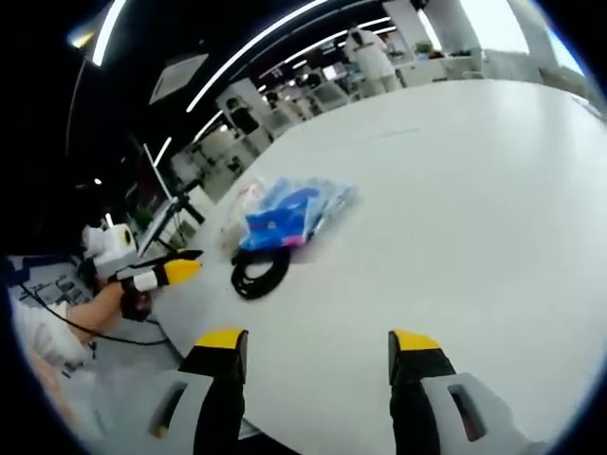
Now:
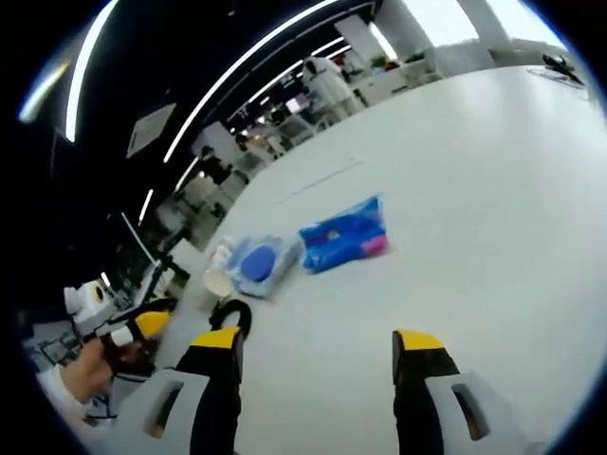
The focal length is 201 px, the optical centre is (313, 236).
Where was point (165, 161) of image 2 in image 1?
[188, 111]
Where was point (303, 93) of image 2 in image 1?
[342, 63]
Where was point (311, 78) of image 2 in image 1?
[355, 48]
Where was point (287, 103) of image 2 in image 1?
[325, 70]
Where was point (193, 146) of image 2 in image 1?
[218, 100]
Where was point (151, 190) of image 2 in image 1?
[169, 137]
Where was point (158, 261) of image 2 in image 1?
[175, 198]
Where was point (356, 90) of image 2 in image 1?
[397, 70]
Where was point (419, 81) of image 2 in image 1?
[462, 76]
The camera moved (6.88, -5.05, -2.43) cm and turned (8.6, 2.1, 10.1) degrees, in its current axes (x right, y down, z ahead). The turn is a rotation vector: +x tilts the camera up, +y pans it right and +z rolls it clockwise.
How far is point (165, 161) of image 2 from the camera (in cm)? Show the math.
In image 1: (188, 111)
Lens distortion: too large to triangulate
Depth ~ 395.3 cm
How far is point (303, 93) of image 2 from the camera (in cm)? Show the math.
In image 1: (342, 63)
Lens distortion: too large to triangulate
Depth ~ 268.2 cm
